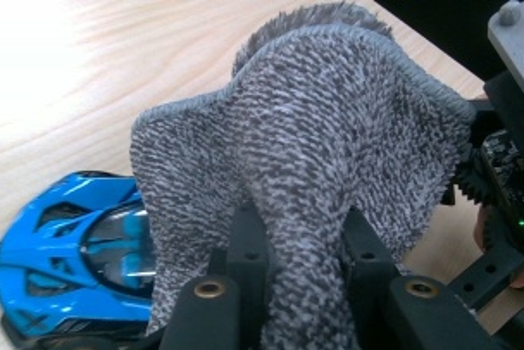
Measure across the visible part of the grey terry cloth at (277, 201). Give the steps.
True size ≈ 8.6 cm
Opposite edges: (132, 156), (412, 243)
Apparent size = √((412 - 132)² + (243 - 156)²) = 293 px
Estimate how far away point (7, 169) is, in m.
0.169
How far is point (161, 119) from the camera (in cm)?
11.6
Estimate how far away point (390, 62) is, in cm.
10.0
